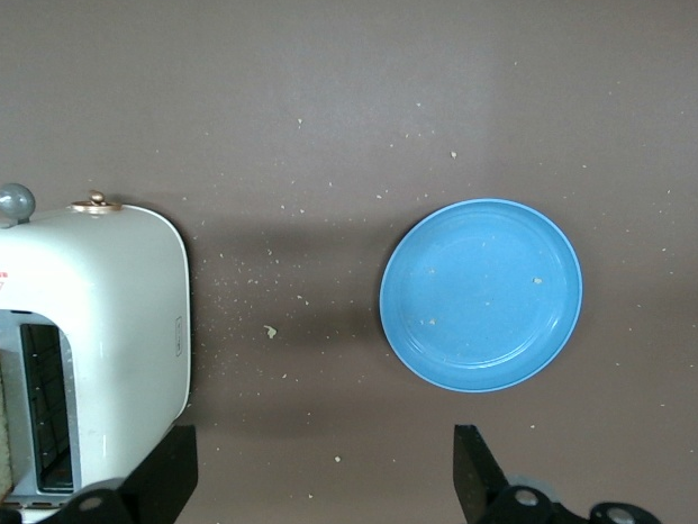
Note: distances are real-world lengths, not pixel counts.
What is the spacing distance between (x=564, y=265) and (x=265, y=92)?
33.1cm

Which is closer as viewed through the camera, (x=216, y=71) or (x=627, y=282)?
(x=216, y=71)

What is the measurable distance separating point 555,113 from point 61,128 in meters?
0.47

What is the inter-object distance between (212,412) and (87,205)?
9.71 inches

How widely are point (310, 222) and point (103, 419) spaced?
238 millimetres

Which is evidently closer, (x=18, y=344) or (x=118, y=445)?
(x=18, y=344)

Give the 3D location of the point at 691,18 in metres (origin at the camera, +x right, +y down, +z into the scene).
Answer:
(0.311, -0.221, 0.394)

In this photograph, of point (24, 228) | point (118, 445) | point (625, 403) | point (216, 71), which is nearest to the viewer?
point (24, 228)

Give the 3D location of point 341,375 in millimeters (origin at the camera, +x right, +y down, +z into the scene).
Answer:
(-8, 121, 465)

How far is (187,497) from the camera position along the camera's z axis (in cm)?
13.8

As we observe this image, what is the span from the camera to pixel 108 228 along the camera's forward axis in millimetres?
335

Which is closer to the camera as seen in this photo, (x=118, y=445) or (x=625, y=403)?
(x=118, y=445)

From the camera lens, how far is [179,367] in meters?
0.42

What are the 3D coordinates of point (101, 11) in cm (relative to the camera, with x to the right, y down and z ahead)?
(-21.8, -22.1, 38.8)

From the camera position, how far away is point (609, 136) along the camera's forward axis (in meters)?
0.41

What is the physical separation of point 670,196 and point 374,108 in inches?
12.10

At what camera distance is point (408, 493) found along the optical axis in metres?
0.50

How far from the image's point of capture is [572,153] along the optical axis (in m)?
0.42

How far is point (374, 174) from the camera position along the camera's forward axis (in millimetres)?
420

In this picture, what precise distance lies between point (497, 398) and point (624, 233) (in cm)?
21.7

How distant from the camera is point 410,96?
0.41 m

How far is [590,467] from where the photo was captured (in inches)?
19.47

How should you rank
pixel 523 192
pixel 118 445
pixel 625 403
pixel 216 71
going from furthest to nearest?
pixel 625 403
pixel 523 192
pixel 216 71
pixel 118 445
